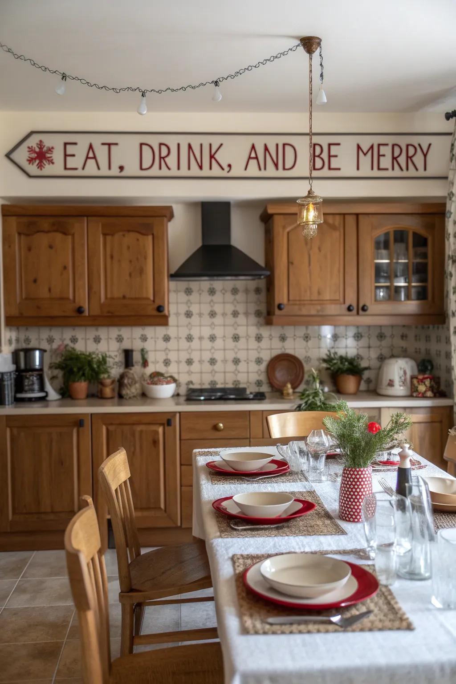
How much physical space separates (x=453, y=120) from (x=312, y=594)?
3.49 m

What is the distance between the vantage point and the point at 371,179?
382cm

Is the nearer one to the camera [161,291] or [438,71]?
[438,71]

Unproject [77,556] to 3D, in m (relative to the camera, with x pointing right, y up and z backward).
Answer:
(-0.31, -0.44, -1.23)

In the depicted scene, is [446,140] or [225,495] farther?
[446,140]

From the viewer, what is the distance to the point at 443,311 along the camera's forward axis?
3.85 metres

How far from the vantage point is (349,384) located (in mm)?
3986

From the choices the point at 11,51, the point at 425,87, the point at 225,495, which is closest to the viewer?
the point at 225,495

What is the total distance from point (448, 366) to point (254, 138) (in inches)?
75.4

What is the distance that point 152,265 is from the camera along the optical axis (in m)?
3.74

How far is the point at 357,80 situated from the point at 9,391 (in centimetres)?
274

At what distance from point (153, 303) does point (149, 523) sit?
1.35 meters

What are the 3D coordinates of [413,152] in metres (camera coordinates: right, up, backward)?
(1.19, 1.22, -3.81)

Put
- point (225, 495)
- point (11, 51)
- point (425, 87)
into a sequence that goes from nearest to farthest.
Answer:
point (225, 495), point (11, 51), point (425, 87)

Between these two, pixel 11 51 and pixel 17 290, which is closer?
pixel 11 51

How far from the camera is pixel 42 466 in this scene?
11.7ft

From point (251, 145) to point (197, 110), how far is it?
0.40m

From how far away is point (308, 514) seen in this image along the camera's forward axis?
69.2 inches

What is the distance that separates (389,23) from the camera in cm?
263

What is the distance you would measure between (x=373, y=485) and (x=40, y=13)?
2.33 meters

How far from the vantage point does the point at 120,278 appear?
3727 millimetres

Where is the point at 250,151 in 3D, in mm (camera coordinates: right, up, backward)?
(145, 1204, -3762)

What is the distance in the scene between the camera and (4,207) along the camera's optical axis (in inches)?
145
